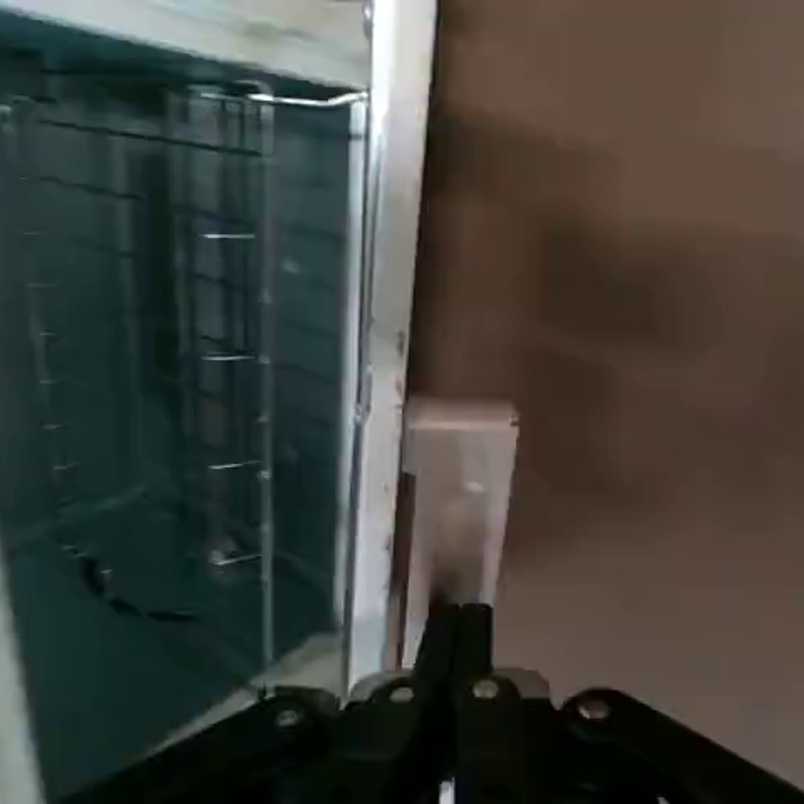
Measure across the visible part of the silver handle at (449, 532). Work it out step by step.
Physical span ≈ 2.2 cm
Edges: (412, 532), (502, 533)
Span in pixels = √((502 - 412)² + (533 - 532)²) = 90 px
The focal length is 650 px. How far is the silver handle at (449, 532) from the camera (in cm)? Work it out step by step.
Depth = focal length · physical span / span in pixels = 650 · 2.2 / 90 = 15.9 cm
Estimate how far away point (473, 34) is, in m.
0.242
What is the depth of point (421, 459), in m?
0.150
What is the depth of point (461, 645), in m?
0.128
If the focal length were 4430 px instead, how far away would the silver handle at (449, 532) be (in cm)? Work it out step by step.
Depth = focal length · physical span / span in pixels = 4430 · 2.2 / 90 = 108.3 cm
